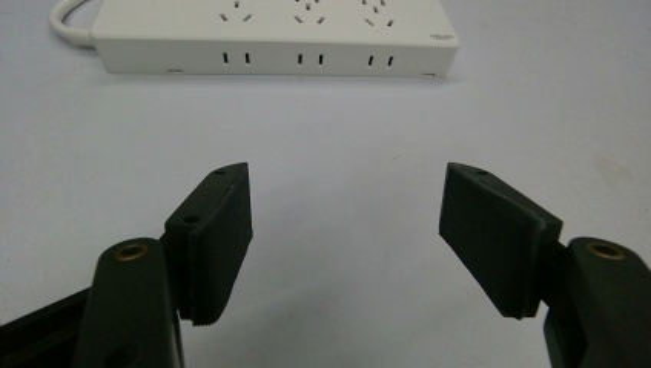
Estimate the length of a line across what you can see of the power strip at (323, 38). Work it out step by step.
Actual size ≈ 20.9 cm
Edge pixels: (91, 38), (456, 38)
Apparent size = 456 - 91 = 365 px
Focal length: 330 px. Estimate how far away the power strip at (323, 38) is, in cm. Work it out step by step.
Depth = focal length · actual size / apparent size = 330 · 20.9 / 365 = 18.9 cm
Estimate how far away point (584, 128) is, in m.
0.21
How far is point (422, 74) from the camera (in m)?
0.22
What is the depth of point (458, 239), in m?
0.10
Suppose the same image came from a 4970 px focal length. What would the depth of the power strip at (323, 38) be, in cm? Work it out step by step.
Depth = focal length · actual size / apparent size = 4970 · 20.9 / 365 = 284.6 cm
